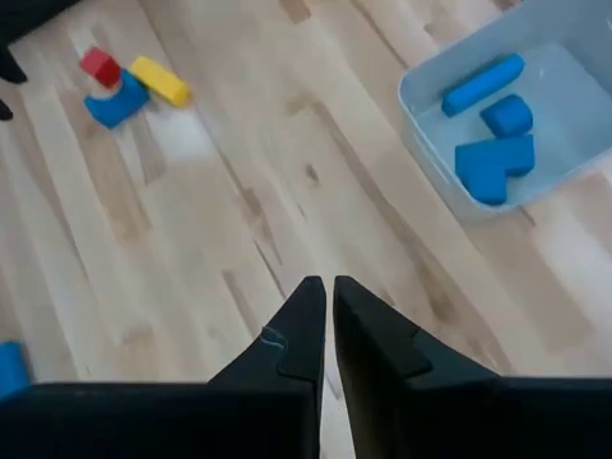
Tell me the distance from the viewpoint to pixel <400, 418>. 0.06 m
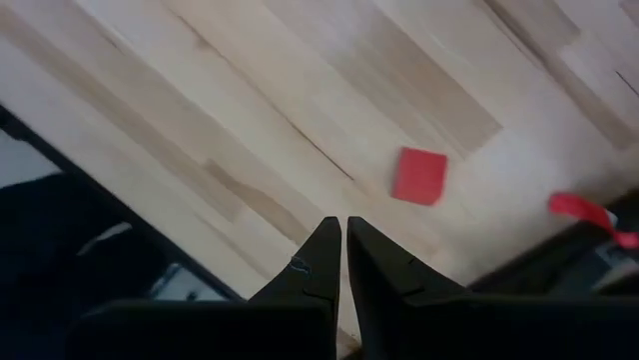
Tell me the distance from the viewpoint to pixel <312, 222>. 0.27 m
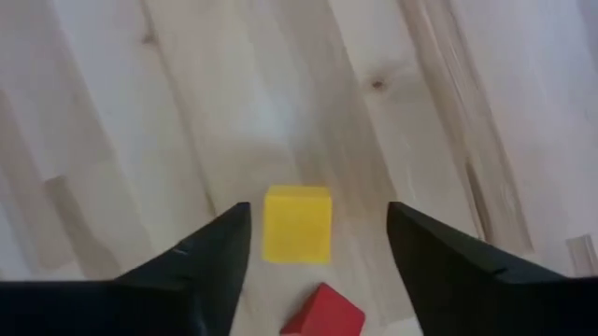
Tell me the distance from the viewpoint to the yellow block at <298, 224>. 0.13 m
